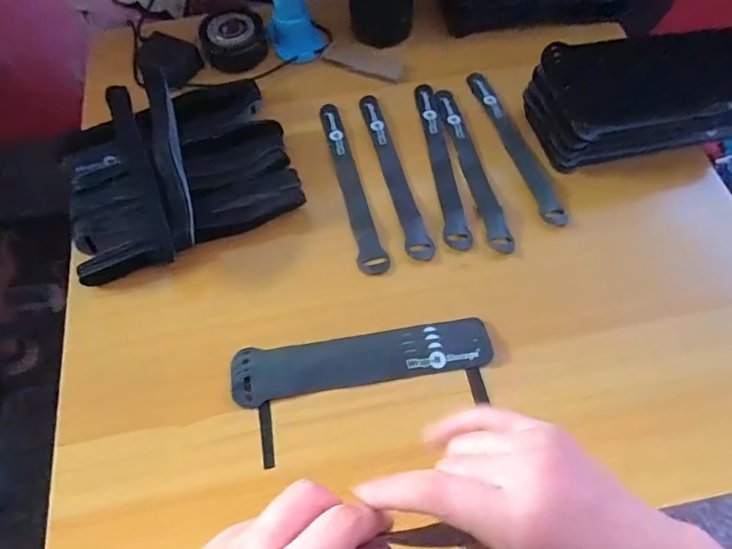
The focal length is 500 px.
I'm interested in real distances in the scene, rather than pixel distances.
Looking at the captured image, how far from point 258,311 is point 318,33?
0.363 metres

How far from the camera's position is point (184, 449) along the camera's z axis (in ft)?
1.163

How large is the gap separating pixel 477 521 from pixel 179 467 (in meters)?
0.231

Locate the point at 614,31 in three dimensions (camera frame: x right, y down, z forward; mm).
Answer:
(302, -296, 603)

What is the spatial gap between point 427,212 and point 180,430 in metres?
0.274

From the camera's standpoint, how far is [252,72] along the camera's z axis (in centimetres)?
56.6

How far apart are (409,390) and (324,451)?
77 mm

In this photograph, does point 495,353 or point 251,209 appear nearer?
point 495,353

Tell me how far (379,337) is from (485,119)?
0.271m

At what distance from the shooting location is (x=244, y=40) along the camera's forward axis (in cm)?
57.7

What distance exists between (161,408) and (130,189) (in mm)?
209

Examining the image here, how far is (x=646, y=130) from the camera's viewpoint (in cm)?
46.5

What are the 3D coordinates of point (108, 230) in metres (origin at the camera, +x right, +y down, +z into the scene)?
(-0.230, -0.039, 0.444)

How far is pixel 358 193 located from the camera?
1.551 ft

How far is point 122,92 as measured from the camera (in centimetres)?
49.8

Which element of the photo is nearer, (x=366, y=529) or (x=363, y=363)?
(x=366, y=529)

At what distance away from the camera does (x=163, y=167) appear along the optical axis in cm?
44.9

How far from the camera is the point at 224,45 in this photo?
57.3cm

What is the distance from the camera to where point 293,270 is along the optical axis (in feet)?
1.452

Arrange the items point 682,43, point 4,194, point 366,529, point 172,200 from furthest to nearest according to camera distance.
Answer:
point 4,194 > point 682,43 > point 172,200 > point 366,529

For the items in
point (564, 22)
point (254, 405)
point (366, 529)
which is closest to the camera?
point (366, 529)

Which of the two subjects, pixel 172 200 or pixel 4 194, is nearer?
pixel 172 200

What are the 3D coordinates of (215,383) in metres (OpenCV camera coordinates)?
(-0.120, 0.087, 0.397)
